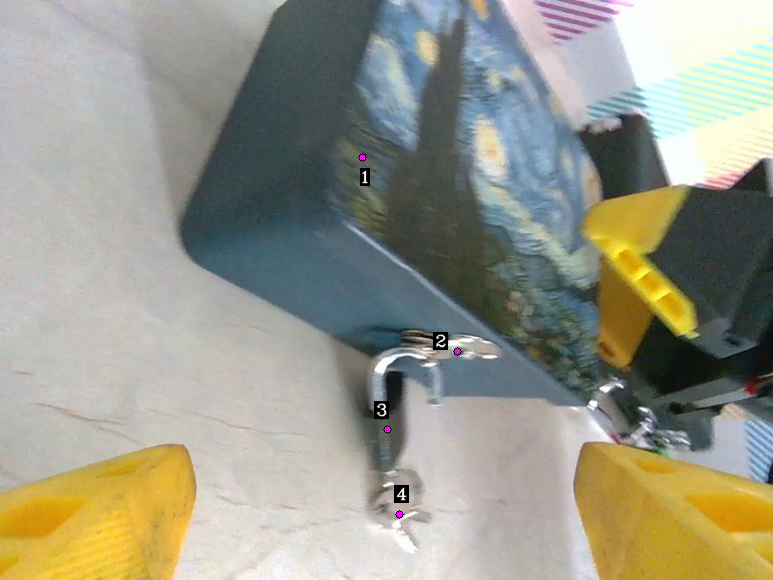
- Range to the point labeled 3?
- approx. 19.5 cm
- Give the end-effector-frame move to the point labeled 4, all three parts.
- right 0.8 cm, down 11.4 cm and forward 8.1 cm
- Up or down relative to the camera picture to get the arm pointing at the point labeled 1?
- up
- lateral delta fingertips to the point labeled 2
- right 2.6 cm
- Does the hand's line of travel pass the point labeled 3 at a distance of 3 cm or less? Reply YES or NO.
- NO
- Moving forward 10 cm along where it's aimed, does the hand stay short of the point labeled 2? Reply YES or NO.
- NO
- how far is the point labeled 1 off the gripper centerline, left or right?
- left 0.5 cm
